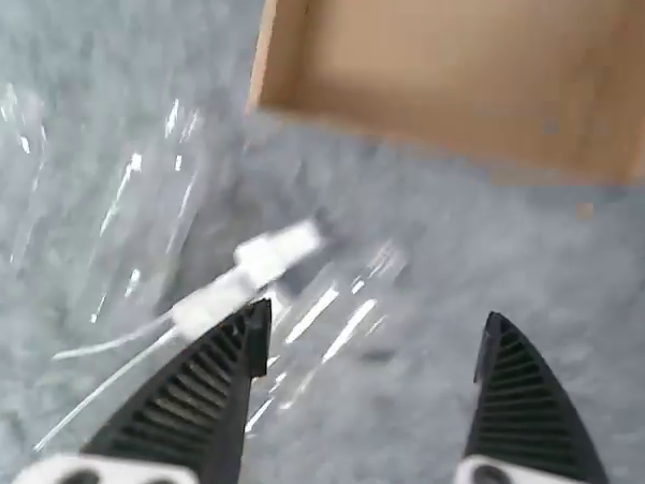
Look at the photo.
From where this photo was taken, how far away is the spot at (x=18, y=55)? Reply in plain English.

That's 29.3cm.

From where this photo was taken, how far away is the spot at (x=127, y=294)? Reply in plain English.

That's 28.6cm.

From where this photo was taken, how far away is the spot at (x=128, y=76)? Reply in plain English.

That's 27.8cm.

From where this photo was taken, how far away is the spot at (x=218, y=261)? Reply in plain English.

That's 27.9cm.

From where this photo was taken, how far away is the spot at (x=378, y=343)? Reply in plain English.

That's 26.5cm.

From where this photo was taken, how far away is the spot at (x=561, y=259)? Reply in plain English.

That's 24.5cm.

Depth to the spot at (x=136, y=229), please. Reply in plain English.

Close to 28.5cm.

